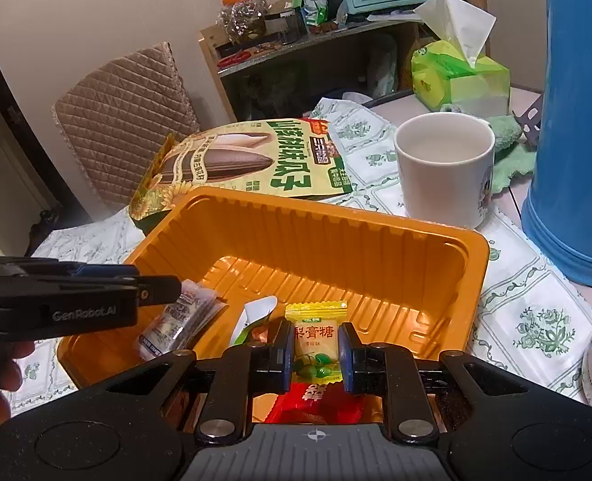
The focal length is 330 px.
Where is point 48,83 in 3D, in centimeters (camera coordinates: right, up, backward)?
(-92.2, 57.9, -90.3)

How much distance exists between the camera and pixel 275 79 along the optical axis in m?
1.157

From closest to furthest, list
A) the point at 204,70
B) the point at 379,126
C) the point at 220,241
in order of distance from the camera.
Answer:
the point at 220,241 → the point at 379,126 → the point at 204,70

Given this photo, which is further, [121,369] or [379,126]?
[379,126]

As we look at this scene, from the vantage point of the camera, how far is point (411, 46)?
2.840 ft

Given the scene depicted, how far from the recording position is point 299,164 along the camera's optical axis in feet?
1.284

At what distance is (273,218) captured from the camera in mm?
274

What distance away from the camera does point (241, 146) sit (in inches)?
16.70

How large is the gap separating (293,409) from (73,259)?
43.3cm

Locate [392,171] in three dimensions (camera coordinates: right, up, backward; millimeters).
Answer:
(106, 76, -358)

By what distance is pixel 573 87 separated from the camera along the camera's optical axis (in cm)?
14.5

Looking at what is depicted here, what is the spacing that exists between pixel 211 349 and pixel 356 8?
0.963 m

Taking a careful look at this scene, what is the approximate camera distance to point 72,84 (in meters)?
0.945

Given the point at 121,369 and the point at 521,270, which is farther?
the point at 121,369

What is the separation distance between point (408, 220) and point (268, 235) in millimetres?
124

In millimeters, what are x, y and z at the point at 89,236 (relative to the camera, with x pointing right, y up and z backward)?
(-333, 8, -473)

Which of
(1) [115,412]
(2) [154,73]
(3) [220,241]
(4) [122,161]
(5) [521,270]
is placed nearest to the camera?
(1) [115,412]

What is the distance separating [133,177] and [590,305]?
1.156m

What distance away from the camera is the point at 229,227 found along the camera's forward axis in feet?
1.042

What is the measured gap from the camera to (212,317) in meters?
0.283

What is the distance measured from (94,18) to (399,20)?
1.007 metres

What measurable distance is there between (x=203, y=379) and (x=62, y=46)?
1.337m

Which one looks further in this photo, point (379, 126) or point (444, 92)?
point (379, 126)
